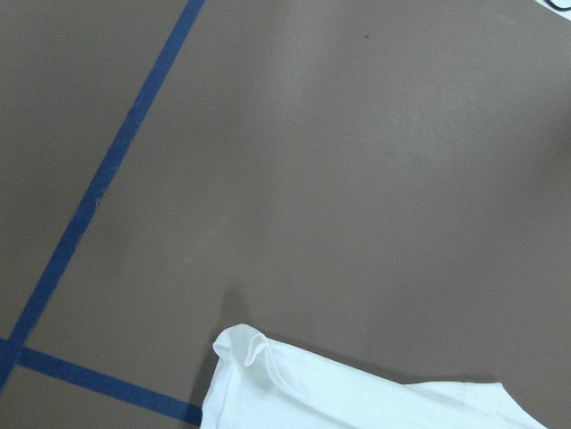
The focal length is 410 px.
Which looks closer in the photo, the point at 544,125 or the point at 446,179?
the point at 446,179

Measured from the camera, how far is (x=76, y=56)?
0.845 feet

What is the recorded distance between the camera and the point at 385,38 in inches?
12.43

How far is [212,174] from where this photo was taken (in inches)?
10.42

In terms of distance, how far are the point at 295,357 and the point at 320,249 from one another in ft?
0.23

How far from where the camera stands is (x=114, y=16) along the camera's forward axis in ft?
0.88

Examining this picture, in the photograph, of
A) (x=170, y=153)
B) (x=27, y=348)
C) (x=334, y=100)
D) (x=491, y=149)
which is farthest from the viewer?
(x=491, y=149)

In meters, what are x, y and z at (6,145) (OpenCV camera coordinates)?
(-0.162, -0.042, 0.239)

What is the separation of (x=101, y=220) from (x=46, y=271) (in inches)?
1.57

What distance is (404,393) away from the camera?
0.871 feet

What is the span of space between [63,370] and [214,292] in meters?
0.09

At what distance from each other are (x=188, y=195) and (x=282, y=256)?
71 millimetres

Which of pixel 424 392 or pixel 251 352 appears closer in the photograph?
pixel 251 352

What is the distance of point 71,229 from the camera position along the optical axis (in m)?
0.24

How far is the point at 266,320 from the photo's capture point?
257 millimetres

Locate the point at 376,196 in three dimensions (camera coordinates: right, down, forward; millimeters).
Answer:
(63, -15, 290)

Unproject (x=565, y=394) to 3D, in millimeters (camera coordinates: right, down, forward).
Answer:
(203, 129, 299)

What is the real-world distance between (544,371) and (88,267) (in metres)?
0.32

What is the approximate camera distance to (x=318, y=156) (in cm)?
28.5

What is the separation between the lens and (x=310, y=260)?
27.0cm

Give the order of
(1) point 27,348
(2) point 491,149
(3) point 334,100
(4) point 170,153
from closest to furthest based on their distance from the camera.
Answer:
(1) point 27,348
(4) point 170,153
(3) point 334,100
(2) point 491,149

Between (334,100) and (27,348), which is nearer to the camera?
(27,348)
